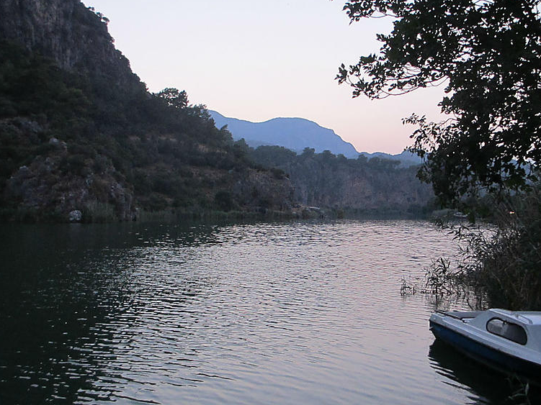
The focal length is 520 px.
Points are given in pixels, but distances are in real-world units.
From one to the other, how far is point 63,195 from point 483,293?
57.8 metres

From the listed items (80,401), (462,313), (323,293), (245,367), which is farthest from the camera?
(323,293)

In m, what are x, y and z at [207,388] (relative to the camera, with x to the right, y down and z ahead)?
(-1.44, 4.30, 12.03)

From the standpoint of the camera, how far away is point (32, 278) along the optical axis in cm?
2561

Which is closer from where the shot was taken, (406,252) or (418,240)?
(406,252)

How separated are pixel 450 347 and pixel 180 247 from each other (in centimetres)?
2992

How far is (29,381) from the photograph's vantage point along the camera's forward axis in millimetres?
12211

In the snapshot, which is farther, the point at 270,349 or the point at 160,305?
the point at 160,305

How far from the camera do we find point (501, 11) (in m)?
10.6

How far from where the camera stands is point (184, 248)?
42.2 m

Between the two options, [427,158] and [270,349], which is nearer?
[427,158]

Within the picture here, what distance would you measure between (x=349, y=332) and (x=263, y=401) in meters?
6.70

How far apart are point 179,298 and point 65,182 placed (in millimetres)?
52098

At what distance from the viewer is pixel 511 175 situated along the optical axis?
1192 centimetres

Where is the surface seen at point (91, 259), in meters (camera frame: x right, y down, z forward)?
(-11.40, 3.63, 33.28)

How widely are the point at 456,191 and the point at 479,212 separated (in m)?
0.84

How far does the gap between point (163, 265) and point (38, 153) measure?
4839 centimetres

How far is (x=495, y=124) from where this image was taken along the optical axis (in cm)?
1152

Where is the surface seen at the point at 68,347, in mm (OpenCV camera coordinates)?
(-5780, 4170, 15004)

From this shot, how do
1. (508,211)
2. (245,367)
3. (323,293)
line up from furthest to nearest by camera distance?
(323,293) → (508,211) → (245,367)

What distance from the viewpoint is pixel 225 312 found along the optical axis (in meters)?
20.2

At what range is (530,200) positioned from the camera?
59.6ft

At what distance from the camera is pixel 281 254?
4070 cm
